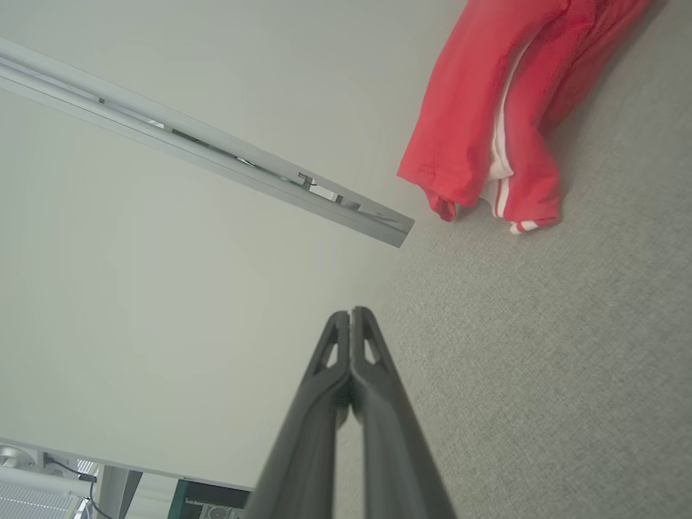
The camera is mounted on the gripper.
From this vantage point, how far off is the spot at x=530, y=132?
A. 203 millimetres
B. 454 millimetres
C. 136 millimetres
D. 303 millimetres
A.
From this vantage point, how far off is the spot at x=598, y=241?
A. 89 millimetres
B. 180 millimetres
B.
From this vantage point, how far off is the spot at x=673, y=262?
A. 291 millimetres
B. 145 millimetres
B.
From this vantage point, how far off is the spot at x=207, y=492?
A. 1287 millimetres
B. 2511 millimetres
A.
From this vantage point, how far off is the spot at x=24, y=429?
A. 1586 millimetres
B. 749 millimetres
B.
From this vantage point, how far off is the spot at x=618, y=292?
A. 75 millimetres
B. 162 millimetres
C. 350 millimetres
B.
